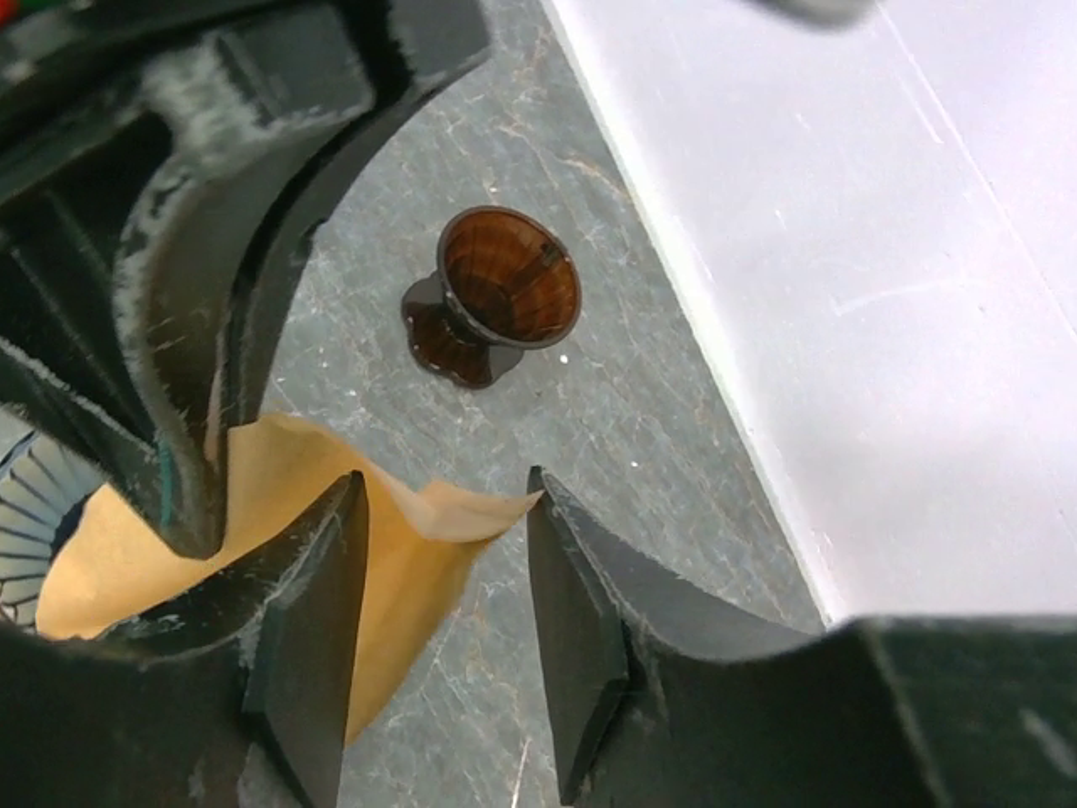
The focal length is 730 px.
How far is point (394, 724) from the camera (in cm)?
41.9
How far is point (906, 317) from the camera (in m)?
0.523
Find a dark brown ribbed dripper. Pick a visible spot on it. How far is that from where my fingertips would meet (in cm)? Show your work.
Where the fingertips would meet: at (446, 488), depth ~ 15.0 cm
Dark brown ribbed dripper: at (495, 307), depth ~ 53.4 cm
Ahead = object depth - fingertip depth = 53.4 - 15.0 = 38.4 cm
Right of the fingertips ~ 3.2 cm
Down from the fingertips ~ -8.9 cm
Distance = sqrt(ahead**2 + right**2 + down**2) = sqrt(38.4**2 + 3.2**2 + (-8.9)**2) = 39.5 cm
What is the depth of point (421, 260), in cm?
55.1
